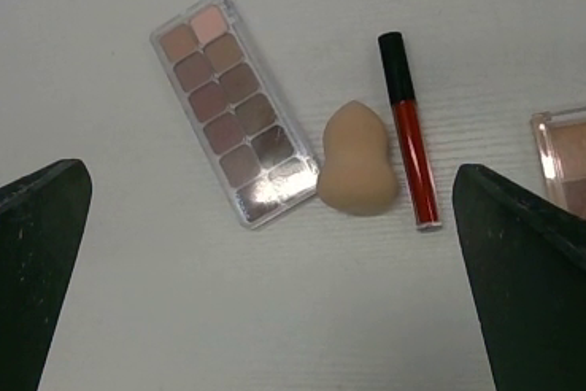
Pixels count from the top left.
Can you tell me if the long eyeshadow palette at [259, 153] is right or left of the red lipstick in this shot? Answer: left
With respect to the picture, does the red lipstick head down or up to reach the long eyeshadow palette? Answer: down
